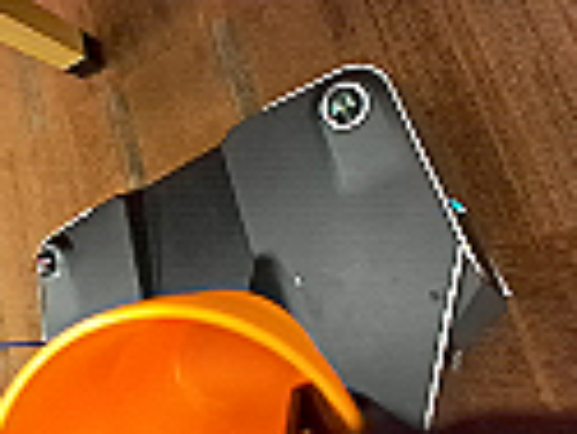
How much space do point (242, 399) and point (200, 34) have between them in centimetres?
88.9

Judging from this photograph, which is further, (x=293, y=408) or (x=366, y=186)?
(x=366, y=186)

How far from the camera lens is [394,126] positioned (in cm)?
44.8

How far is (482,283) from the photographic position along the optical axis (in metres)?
0.43

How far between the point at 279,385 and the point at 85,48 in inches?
42.51

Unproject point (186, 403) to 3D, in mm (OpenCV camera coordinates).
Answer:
(-44, 80, 176)

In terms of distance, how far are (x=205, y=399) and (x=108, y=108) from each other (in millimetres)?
987

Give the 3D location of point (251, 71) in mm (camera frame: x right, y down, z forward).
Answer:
(-76, -299, 851)

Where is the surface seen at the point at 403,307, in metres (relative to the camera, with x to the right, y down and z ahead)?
(0.119, 0.094, 0.441)

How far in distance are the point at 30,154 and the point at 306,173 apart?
986mm

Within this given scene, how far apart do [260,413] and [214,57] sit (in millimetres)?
845

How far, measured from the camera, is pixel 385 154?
45.1 cm

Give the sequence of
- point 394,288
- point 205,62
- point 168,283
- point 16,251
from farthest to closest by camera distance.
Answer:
point 16,251 > point 205,62 > point 168,283 > point 394,288

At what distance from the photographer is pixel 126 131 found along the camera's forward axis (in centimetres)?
97.8

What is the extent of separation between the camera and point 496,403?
2.185 ft

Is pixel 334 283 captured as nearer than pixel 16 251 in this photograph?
Yes

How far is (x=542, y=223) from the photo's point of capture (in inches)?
25.78

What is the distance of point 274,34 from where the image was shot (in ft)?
2.74

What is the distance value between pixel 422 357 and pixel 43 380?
0.38 m

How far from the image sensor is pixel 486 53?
69.2cm

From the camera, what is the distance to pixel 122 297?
0.60m

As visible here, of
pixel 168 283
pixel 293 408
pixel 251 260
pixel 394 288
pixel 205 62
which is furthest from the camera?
pixel 205 62

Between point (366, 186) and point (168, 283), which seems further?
point (168, 283)
